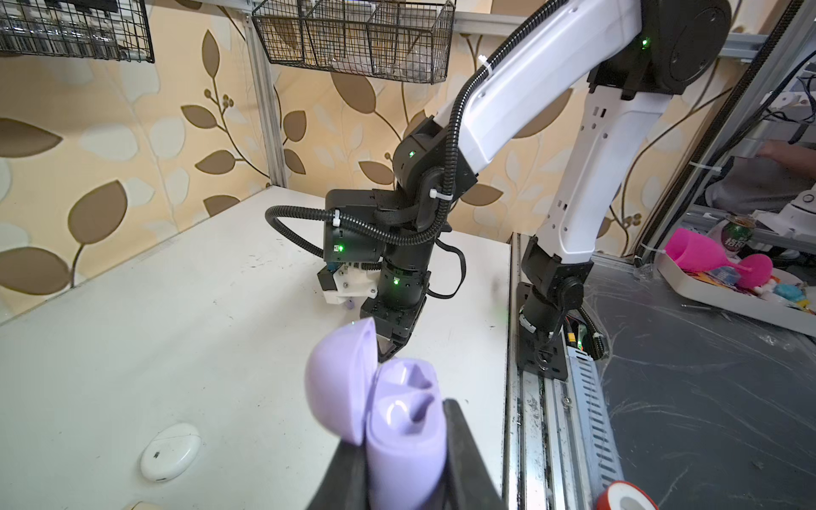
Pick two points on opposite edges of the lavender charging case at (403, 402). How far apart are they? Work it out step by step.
Actual size ≈ 2.7 cm
Endpoints: (344, 440), (437, 382)
Size in the image = √((437 - 344)² + (440 - 382)²) = 110 px
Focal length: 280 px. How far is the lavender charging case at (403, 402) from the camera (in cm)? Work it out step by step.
Depth = focal length × actual size / size in the image = 280 × 2.7 / 110 = 6.9 cm
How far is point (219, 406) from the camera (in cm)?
34.5
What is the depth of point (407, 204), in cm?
28.6
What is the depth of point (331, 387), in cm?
6.8
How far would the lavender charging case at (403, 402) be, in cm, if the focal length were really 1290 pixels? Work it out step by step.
Depth = focal length × actual size / size in the image = 1290 × 2.7 / 110 = 31.7 cm
